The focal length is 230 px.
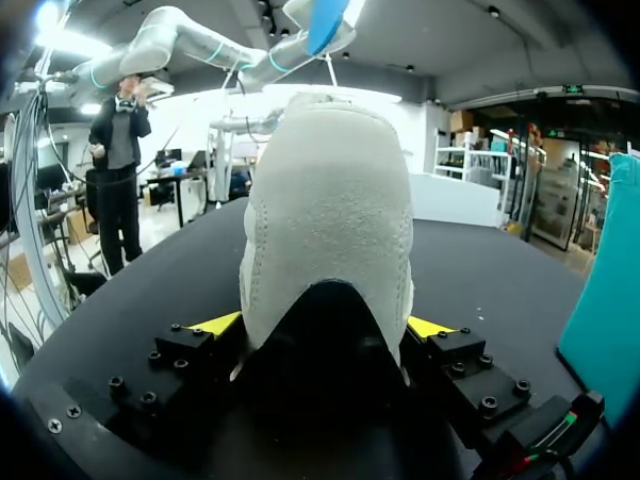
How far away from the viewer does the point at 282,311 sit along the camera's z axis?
0.263ft

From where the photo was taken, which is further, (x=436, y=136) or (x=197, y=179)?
(x=436, y=136)

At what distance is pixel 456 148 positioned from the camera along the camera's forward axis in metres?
3.67

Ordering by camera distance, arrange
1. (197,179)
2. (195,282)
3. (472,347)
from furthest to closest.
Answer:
1. (197,179)
2. (195,282)
3. (472,347)

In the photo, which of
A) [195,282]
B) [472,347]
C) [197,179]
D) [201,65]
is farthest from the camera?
[201,65]

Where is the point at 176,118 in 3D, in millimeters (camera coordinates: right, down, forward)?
(-3317, -2781, 3859)

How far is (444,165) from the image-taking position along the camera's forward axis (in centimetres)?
426.2

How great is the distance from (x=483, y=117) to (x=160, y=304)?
5584 millimetres

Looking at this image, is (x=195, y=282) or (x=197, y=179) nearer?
(x=195, y=282)

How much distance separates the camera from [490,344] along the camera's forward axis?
115mm

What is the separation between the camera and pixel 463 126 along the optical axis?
11.566 feet

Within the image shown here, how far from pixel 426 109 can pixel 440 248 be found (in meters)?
5.34

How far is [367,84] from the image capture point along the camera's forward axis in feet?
12.95

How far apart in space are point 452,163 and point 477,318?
5125 millimetres

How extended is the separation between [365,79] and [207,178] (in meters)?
4.00

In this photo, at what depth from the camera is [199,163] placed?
200.0cm

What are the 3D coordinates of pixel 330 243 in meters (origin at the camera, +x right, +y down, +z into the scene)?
(0.004, 0.001, 0.076)

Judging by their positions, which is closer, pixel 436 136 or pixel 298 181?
pixel 298 181

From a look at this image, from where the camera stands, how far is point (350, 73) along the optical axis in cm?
384.7

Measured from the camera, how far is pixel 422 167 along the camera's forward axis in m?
4.62

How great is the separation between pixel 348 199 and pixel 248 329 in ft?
0.22

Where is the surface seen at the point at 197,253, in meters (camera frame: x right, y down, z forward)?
(-0.141, 0.016, 0.233)

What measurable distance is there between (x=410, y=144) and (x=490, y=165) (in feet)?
7.34
